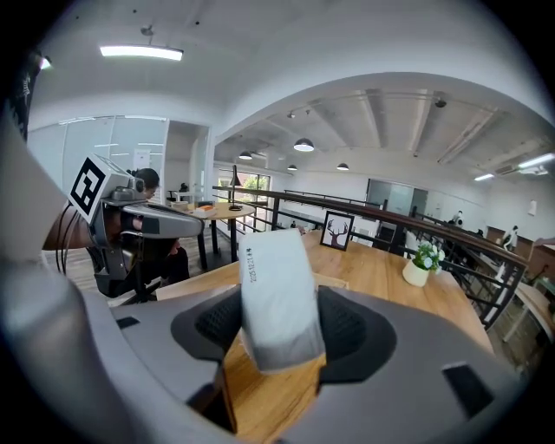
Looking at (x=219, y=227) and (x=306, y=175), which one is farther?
(x=306, y=175)

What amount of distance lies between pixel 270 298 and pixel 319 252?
609 millimetres

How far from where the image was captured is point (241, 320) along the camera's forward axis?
0.266 feet

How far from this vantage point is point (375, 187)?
16.033ft

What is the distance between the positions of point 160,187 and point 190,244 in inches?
52.30

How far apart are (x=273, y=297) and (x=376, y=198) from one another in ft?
21.441

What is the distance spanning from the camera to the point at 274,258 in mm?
97

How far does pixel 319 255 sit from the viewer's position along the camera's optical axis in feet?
2.014

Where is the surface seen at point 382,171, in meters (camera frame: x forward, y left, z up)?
(4.384, -4.262, 2.065)

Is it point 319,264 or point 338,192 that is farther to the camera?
point 338,192

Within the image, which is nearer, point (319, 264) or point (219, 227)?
point (319, 264)

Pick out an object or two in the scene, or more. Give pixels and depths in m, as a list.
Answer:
- pack [275, 299]: 0.078 m

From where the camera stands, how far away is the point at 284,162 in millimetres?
6244

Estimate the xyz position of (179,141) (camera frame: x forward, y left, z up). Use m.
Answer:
(3.698, 3.641, 2.926)

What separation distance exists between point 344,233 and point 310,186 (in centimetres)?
632.5

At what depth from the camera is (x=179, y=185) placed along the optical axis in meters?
4.332

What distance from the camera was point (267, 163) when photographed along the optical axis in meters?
5.712

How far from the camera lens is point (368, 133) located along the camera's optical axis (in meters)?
3.699
